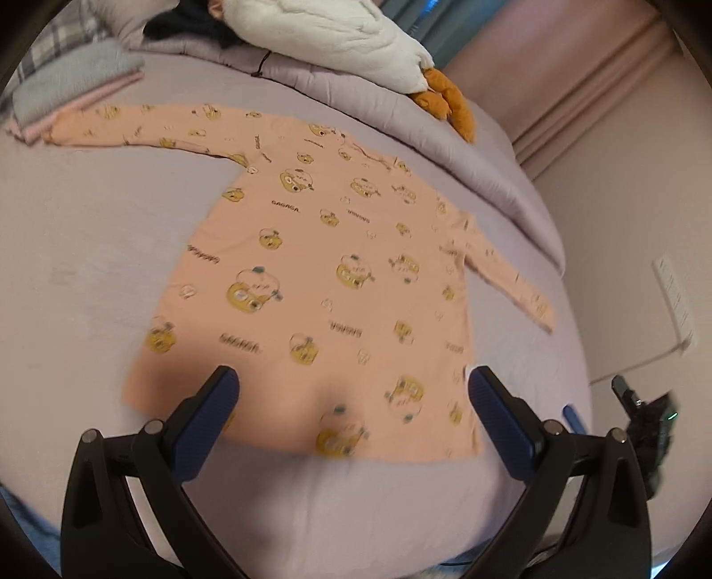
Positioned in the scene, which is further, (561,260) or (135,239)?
(561,260)

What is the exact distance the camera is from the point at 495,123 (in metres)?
1.017

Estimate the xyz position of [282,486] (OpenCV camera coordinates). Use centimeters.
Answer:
(-5.6, 14.4, 16.1)

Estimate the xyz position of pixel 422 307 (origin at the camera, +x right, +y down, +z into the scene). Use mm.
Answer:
(79, 18, 328)

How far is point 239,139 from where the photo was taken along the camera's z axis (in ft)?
0.980

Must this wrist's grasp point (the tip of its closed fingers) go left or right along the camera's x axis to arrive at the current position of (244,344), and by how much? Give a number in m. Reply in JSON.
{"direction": "left", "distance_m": 0.089}

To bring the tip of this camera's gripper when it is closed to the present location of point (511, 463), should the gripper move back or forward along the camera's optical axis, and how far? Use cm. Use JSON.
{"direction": "back", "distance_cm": 6.5}

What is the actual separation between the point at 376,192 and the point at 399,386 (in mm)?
278

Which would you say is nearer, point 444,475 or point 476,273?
point 444,475

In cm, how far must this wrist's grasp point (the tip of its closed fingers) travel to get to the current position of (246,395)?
10.7

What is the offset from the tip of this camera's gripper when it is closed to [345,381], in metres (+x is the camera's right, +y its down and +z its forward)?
(-0.011, 0.043, 0.101)

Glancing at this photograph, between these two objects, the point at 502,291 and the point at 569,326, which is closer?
the point at 502,291

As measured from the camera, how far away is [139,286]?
0.561 ft

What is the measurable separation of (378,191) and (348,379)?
28.4 centimetres

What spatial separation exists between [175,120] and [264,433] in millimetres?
396

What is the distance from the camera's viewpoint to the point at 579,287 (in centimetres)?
98.4

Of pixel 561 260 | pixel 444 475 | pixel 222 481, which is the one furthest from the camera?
pixel 561 260

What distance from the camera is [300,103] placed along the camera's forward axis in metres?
0.431

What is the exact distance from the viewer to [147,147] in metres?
0.222

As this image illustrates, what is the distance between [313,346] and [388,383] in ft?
0.270

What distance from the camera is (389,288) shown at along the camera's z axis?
31.3 centimetres

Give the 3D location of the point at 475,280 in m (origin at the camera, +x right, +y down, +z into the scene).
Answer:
(0.198, -0.020, 0.429)

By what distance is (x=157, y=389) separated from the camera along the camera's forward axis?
0.148 meters

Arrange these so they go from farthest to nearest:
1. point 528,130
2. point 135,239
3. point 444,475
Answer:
point 528,130 > point 444,475 > point 135,239

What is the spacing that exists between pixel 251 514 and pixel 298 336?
15.5cm

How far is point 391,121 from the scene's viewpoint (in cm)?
49.2

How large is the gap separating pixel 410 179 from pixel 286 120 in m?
0.241
